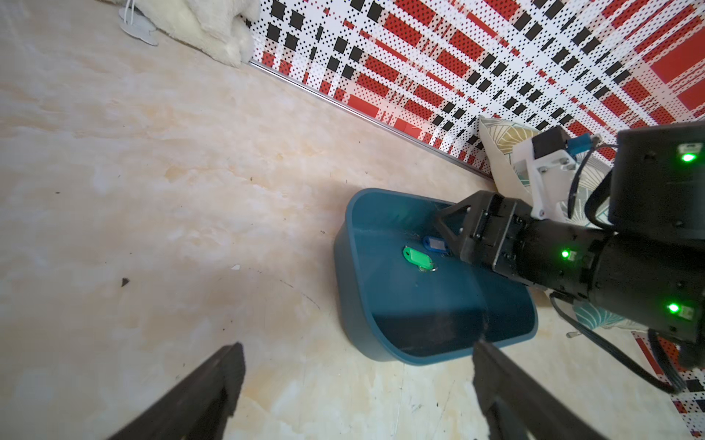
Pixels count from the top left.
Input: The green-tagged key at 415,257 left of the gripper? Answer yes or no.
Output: no
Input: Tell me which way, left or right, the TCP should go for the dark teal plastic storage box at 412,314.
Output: right
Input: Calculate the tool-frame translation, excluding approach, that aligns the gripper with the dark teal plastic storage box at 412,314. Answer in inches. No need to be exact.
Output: right 3 inches, down 5 inches
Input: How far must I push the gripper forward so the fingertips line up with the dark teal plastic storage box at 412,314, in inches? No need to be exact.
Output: around 6 inches
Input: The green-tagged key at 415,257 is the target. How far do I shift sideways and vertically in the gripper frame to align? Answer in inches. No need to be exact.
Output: right 3 inches, down 4 inches
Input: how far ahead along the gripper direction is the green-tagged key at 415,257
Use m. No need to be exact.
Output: around 0.21 metres
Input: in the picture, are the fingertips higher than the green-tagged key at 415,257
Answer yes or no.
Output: no
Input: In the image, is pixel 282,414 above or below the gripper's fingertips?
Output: below
